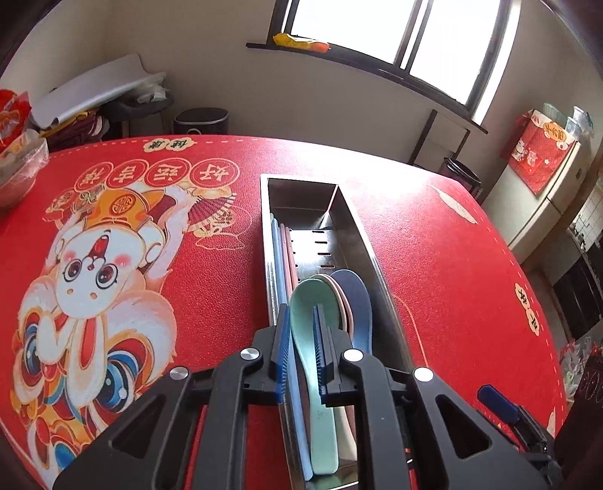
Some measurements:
### From where this photo was taken, how far away is pixel (418, 104) (centimeters)?
97.7 centimetres

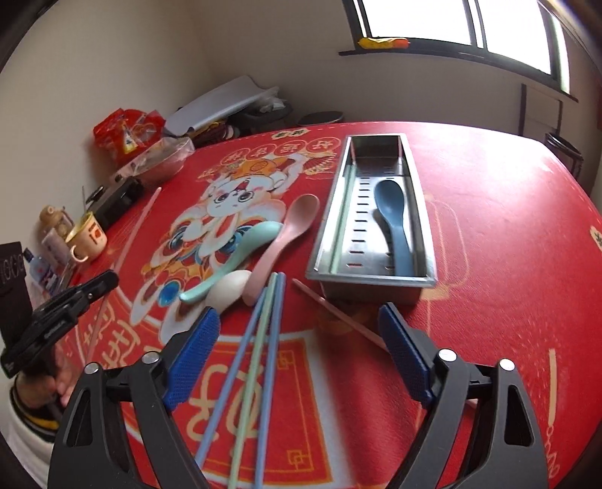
### From where this photo was taken, how far away is pixel (278, 374) (centimeters)?
16.4 centimetres

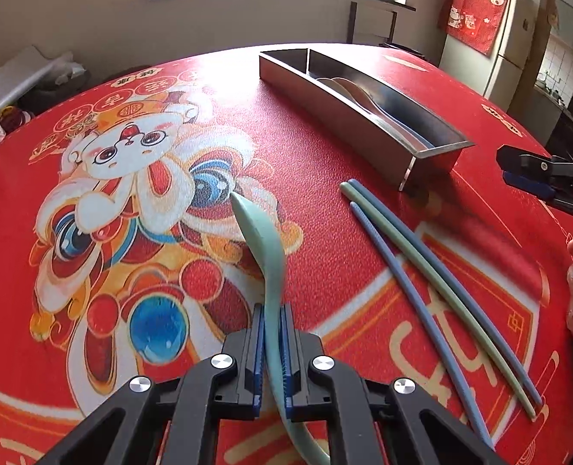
### From where this photo was taken, how far away is pixel (410, 178) (centimeters)?
18.5 centimetres

